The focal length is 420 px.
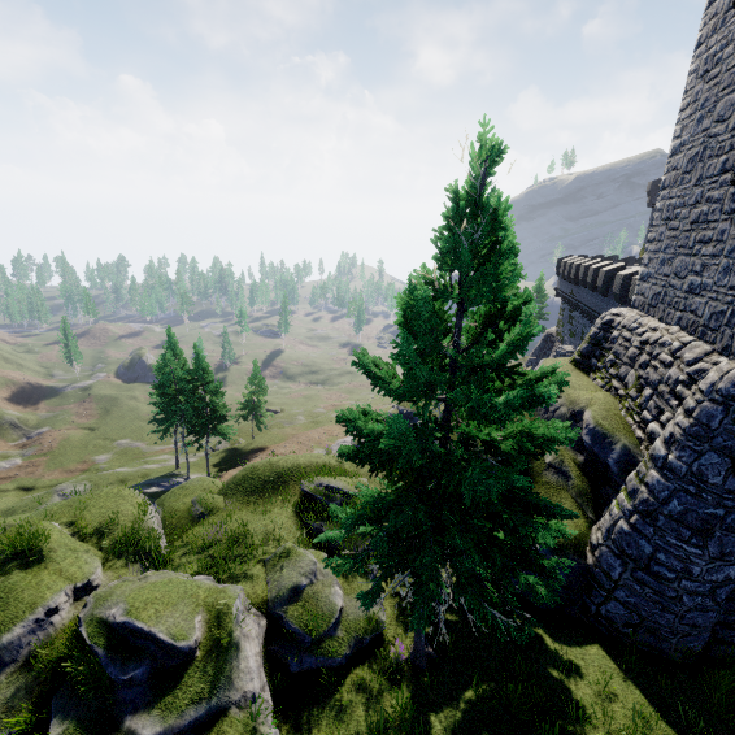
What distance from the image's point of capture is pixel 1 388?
7008cm

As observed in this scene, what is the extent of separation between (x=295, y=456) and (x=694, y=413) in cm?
1563

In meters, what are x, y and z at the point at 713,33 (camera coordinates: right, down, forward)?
(12.32, -11.91, 15.12)

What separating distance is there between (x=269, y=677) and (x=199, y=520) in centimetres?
872

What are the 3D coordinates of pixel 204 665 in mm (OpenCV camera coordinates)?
(-3642, 6652, 9143)

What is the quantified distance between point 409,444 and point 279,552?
847 cm

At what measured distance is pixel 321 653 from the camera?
10920mm

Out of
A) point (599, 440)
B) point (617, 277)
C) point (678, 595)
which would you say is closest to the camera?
point (678, 595)

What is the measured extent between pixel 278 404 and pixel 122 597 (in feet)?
217

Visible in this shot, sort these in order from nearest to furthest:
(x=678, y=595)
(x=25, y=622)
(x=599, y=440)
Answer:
(x=25, y=622) → (x=678, y=595) → (x=599, y=440)

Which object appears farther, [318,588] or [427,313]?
[318,588]

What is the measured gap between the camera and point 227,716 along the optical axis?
8689 millimetres

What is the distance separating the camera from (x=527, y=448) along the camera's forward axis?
8374 millimetres

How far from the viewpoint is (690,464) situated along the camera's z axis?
11074 mm

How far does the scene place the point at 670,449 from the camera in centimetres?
1164

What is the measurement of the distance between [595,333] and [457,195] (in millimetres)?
15278

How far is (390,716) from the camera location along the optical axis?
9.62 meters

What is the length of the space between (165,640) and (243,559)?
4.39 meters

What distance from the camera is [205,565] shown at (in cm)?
1337

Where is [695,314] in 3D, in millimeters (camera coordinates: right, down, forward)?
(10760, -1724, 13814)

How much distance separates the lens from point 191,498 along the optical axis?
65.4 feet

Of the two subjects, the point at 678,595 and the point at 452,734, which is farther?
the point at 678,595
